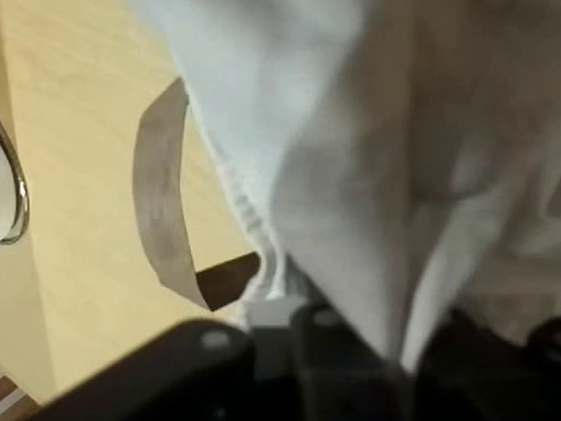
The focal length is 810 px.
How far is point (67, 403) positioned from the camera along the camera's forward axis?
10.4 centimetres

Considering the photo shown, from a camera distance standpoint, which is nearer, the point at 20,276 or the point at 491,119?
the point at 491,119

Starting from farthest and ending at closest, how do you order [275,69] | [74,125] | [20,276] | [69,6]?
[20,276]
[74,125]
[69,6]
[275,69]

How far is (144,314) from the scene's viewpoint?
0.580 meters

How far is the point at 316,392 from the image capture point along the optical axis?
0.103m

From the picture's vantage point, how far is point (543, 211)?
0.146 m

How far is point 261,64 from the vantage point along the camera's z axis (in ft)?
0.411

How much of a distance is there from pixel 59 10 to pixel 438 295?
418mm

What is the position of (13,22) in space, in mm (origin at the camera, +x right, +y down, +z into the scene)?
(-179, -126, 528)

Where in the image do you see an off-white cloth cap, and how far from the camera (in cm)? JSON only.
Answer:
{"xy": [368, 45], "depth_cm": 12.3}

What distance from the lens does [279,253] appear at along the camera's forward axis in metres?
0.137

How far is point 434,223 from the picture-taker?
13.7 cm

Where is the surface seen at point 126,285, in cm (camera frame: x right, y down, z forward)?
(-11.2, 5.4, 57.9)

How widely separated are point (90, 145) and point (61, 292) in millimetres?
170

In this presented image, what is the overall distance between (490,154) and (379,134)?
22 millimetres

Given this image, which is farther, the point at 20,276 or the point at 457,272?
the point at 20,276

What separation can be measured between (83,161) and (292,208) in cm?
44.0

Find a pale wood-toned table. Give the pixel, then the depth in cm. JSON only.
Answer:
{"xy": [59, 111], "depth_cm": 53.8}

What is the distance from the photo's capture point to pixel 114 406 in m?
0.104
